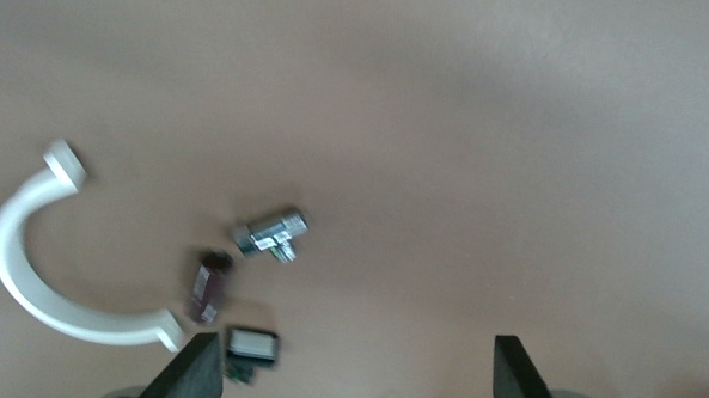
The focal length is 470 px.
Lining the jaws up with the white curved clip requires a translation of 226 mm to the left and 51 mm up.
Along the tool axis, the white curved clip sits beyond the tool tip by 172 mm.
